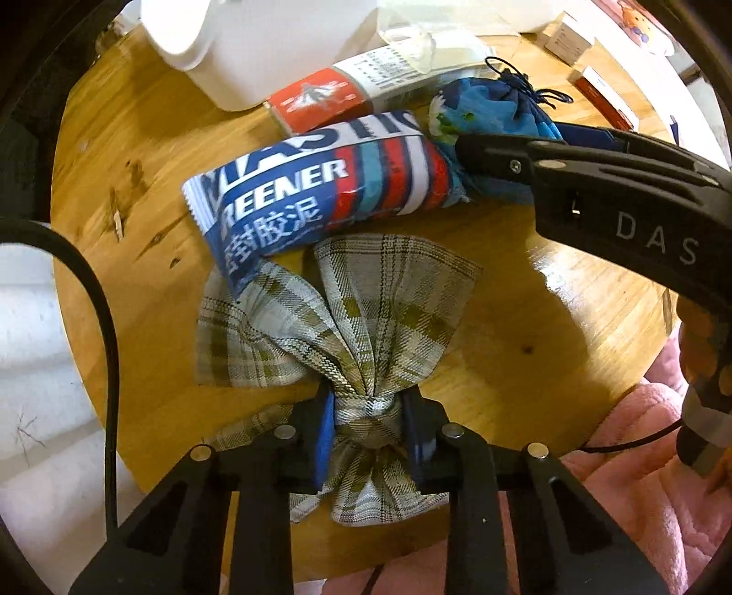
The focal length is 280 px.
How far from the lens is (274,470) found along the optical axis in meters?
0.06

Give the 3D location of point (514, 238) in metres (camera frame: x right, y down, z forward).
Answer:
(0.079, -0.036, 0.131)

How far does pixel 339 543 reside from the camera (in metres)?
0.12

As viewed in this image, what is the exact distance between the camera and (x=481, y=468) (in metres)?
0.06

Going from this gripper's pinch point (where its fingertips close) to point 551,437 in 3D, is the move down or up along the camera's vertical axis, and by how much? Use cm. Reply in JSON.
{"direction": "down", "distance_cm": 4.5}

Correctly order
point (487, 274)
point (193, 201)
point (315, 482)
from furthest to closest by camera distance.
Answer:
point (487, 274) > point (193, 201) > point (315, 482)

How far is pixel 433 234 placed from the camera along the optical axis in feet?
0.42

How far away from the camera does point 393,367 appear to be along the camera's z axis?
101 mm

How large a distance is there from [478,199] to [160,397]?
181mm

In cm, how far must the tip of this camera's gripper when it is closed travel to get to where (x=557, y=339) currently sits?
11.0

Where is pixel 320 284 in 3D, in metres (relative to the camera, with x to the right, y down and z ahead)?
(-0.018, -0.008, 0.109)

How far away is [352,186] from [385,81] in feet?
0.21

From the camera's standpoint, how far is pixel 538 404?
129 millimetres

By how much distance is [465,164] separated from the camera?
0.11 meters

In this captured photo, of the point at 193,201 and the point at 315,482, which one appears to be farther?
the point at 193,201

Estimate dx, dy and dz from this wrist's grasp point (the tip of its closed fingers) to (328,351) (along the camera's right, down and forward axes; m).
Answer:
(-0.013, -0.018, -0.030)

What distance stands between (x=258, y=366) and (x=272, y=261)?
1.69 inches

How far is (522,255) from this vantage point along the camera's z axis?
0.13 m

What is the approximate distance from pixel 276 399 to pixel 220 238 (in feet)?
0.23

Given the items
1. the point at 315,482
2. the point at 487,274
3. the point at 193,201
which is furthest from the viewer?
the point at 487,274

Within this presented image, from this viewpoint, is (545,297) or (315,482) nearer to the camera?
(315,482)

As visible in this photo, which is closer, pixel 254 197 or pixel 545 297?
pixel 254 197

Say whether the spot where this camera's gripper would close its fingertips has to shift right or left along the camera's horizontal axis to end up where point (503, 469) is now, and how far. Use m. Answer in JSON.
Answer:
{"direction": "right", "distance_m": 0.041}

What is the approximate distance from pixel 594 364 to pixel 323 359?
0.542 feet

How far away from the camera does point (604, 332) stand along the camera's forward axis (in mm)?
133

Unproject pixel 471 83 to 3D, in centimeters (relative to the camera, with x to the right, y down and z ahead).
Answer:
(4.9, -10.3, 9.3)

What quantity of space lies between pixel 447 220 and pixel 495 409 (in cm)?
9.8
